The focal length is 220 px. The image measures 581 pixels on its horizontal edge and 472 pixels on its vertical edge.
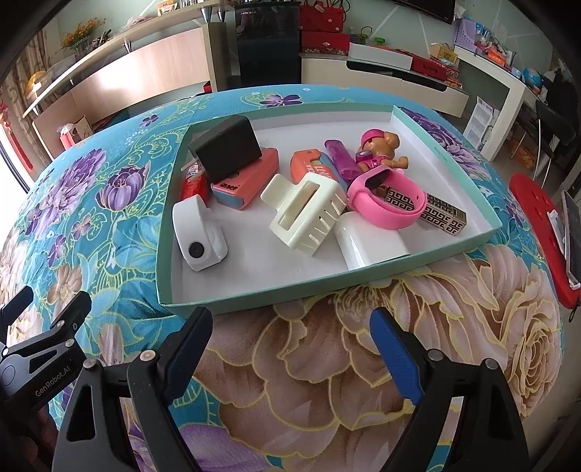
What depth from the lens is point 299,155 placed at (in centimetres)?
18.9

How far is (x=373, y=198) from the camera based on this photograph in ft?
0.43

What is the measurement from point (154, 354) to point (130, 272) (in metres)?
0.12

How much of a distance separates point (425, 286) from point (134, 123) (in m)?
0.52

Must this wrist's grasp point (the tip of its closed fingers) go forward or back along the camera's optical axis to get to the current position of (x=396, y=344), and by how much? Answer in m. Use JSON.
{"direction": "back", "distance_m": 0.050}

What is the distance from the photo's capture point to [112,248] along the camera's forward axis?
0.558ft

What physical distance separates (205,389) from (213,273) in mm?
82

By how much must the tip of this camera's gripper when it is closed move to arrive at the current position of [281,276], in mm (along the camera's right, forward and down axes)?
(-6, 24, -18)

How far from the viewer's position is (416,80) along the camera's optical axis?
96.2cm

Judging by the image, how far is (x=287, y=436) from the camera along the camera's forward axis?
9.7 centimetres

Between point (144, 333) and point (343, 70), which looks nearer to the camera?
point (144, 333)

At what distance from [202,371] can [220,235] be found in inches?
3.86

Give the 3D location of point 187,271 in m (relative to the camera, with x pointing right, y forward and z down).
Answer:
(-0.078, 0.156, 0.016)

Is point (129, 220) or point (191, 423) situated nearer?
point (191, 423)

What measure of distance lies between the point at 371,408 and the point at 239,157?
207 millimetres

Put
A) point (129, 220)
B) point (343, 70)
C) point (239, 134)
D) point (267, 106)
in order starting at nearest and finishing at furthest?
point (239, 134) < point (129, 220) < point (267, 106) < point (343, 70)

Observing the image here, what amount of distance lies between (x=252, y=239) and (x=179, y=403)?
0.13 meters

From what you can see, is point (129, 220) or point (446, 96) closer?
point (129, 220)

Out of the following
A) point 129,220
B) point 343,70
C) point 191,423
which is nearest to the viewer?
point 191,423

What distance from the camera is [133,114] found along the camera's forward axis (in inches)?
47.23

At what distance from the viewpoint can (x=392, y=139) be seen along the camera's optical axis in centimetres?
17.8

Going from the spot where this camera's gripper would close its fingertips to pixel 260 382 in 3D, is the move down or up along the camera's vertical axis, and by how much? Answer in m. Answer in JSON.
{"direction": "down", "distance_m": 0.043}

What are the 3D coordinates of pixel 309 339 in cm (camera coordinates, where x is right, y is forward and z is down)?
(1.3, 13.0, 5.6)

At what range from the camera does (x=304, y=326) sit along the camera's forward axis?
135 millimetres

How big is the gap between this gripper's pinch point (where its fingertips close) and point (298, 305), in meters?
0.01

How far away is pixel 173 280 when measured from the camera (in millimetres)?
144

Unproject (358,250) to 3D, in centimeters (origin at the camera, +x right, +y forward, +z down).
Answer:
(4.3, 13.5, 0.1)
